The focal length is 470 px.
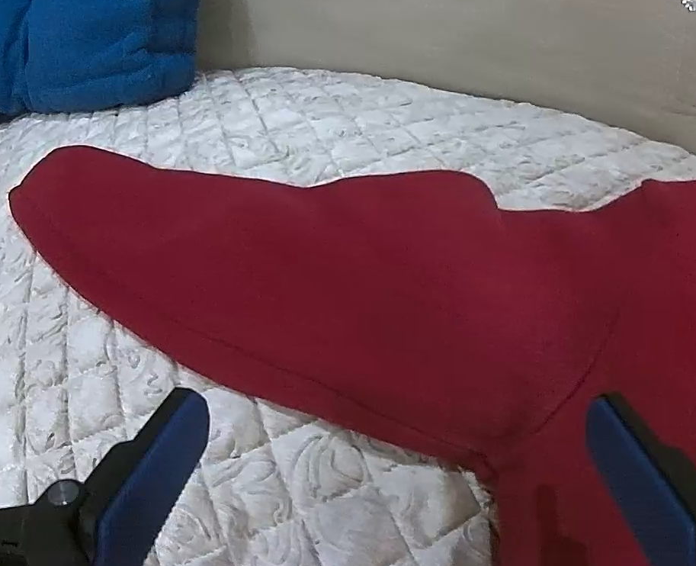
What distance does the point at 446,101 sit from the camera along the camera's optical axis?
35.6 cm

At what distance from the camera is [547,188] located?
0.874 ft

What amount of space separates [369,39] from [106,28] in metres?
0.24

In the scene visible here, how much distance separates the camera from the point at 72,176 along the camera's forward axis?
292 millimetres

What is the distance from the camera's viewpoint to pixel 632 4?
0.26 metres

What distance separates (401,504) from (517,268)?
10.8 centimetres

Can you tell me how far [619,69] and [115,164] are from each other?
39.3 cm

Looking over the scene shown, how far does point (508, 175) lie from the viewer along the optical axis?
276 millimetres

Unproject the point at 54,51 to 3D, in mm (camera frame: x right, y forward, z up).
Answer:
(-296, 350, 219)

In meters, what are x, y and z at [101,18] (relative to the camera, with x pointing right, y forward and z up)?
(-0.230, 0.328, 0.231)

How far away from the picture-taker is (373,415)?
0.17 m

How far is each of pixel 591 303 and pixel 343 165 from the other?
18.3 centimetres

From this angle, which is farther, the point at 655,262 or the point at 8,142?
the point at 8,142

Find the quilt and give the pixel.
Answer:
(261, 539)

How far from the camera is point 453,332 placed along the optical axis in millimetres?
177

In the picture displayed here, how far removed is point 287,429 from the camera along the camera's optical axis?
0.607 feet

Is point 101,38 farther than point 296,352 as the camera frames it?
Yes

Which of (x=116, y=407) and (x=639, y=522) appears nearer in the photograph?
(x=639, y=522)
